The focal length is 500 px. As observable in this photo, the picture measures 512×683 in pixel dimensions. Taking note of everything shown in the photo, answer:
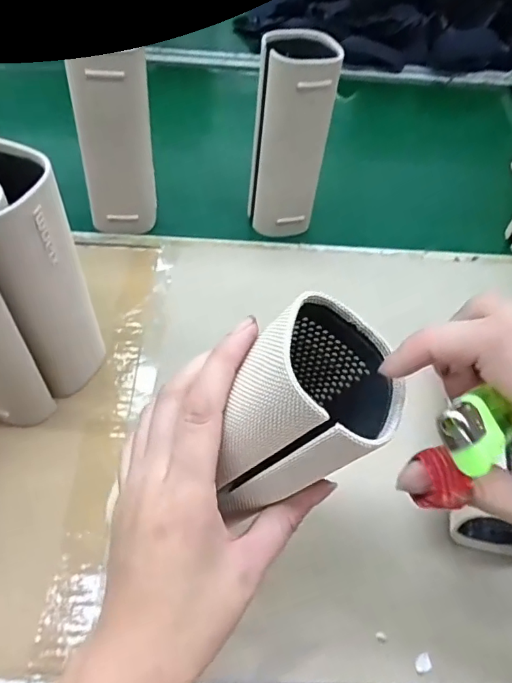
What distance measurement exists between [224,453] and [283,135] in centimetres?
35.4

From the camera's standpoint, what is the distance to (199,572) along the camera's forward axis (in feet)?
0.657

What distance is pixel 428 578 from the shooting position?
1.134 feet

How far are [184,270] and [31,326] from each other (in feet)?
0.638

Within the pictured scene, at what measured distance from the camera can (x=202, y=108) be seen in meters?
0.798

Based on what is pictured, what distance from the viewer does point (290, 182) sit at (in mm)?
510

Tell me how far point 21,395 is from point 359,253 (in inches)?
13.68

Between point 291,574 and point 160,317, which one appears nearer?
point 291,574

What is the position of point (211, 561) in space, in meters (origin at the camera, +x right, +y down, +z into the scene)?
(-0.018, 0.089, 0.203)

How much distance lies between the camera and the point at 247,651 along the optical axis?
34.7cm

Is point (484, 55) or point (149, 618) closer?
point (149, 618)

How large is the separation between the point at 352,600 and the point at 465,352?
0.254m

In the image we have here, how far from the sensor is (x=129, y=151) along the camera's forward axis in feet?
1.547

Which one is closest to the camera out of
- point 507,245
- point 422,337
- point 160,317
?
point 422,337

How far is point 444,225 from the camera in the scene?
65.8cm

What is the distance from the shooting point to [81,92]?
42.6 centimetres

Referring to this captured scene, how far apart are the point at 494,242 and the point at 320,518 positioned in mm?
408

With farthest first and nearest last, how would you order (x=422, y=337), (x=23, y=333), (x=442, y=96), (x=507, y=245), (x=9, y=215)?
(x=442, y=96), (x=507, y=245), (x=23, y=333), (x=9, y=215), (x=422, y=337)

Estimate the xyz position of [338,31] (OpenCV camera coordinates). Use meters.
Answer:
(0.140, -0.524, 0.851)

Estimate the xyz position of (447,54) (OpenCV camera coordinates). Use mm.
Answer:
(330, -494, 866)

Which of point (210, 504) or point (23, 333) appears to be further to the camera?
point (23, 333)

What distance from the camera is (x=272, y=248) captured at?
1.724 feet

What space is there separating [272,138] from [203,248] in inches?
4.95
